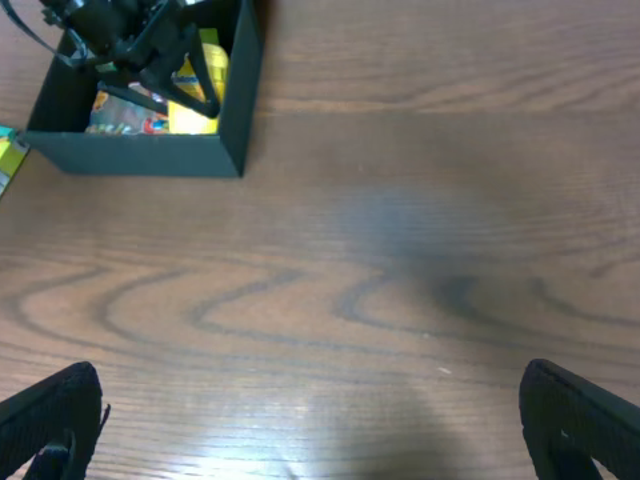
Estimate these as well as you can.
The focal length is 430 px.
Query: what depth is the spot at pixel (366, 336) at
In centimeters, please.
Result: Estimated at 38.3 centimeters.
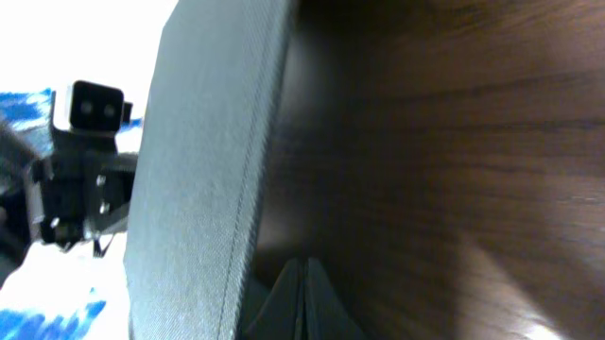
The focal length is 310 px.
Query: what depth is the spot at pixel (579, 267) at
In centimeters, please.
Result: Estimated at 7.4 centimeters.
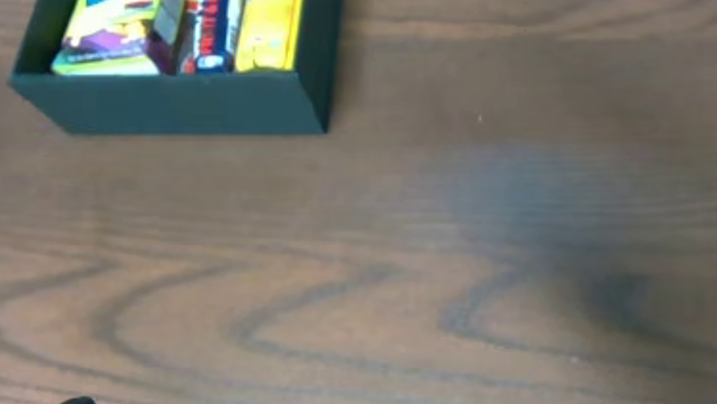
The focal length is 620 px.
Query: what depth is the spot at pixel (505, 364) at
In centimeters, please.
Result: Estimated at 37.1 centimeters.
